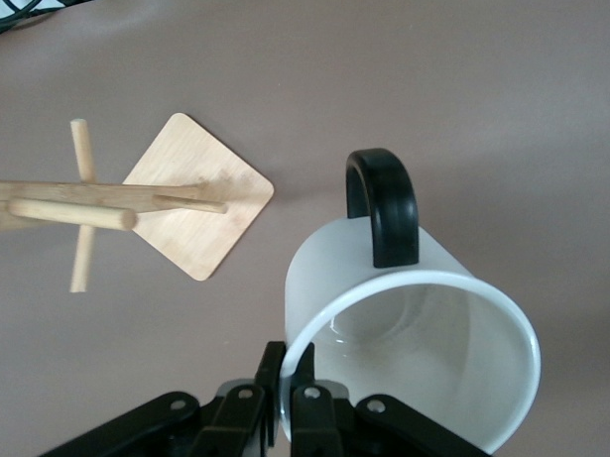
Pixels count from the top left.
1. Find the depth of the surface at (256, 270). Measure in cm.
Roughly 50.9 cm.
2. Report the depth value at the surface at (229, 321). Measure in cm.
51.8 cm from the camera.
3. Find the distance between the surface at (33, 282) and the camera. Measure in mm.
528 mm, roughly.
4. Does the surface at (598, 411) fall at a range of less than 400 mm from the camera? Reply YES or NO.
NO
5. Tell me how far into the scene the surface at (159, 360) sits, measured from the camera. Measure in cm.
Looks like 52.8 cm.
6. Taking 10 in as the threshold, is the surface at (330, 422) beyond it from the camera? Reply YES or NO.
NO
